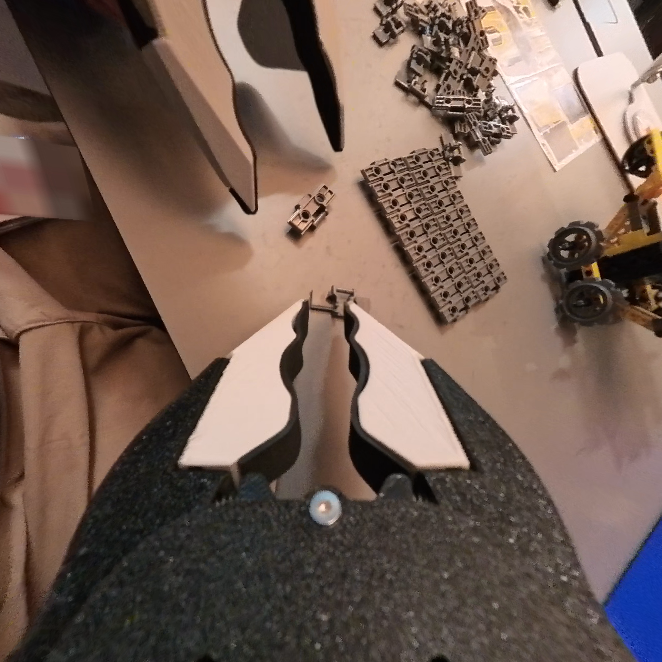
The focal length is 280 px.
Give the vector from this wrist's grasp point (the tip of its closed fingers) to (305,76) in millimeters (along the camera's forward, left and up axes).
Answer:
(36, 17, 158)

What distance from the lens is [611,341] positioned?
10.61 inches

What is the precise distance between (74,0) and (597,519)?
1.567 feet

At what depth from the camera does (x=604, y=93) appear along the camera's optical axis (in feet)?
1.117

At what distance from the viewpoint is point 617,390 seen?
0.851 ft

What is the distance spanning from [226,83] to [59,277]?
20.4 cm

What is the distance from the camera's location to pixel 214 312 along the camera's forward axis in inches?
5.70

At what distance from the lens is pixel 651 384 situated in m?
0.282

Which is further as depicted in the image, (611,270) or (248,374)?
(611,270)

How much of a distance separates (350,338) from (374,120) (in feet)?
0.589

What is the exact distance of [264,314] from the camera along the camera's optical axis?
15.4cm

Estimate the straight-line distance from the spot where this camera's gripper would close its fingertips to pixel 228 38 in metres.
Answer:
0.179

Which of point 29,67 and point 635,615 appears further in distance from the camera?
point 635,615

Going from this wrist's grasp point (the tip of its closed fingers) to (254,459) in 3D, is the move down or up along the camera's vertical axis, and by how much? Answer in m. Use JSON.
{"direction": "down", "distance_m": 0.044}

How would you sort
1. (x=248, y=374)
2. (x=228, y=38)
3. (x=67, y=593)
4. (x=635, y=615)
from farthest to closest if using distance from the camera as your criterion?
(x=635, y=615), (x=228, y=38), (x=248, y=374), (x=67, y=593)

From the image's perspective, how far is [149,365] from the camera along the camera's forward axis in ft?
0.785

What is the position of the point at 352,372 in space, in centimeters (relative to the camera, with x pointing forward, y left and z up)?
(11.7, -0.9, -1.7)

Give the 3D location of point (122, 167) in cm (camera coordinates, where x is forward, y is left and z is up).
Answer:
(13.9, 10.5, 8.2)

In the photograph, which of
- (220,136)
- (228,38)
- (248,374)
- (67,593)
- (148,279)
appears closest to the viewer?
(67,593)

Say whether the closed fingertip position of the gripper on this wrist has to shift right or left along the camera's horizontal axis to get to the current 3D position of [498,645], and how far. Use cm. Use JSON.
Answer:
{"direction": "right", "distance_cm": 2.3}

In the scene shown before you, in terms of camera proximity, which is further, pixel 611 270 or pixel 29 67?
pixel 611 270

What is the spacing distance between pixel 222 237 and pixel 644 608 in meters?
0.376

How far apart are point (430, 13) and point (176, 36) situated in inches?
10.30

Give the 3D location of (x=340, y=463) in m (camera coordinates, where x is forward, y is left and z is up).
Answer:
(0.156, -0.005, -0.074)

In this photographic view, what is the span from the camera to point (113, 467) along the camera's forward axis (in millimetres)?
63

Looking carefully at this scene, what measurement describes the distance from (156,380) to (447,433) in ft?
0.801

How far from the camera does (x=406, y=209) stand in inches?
7.57
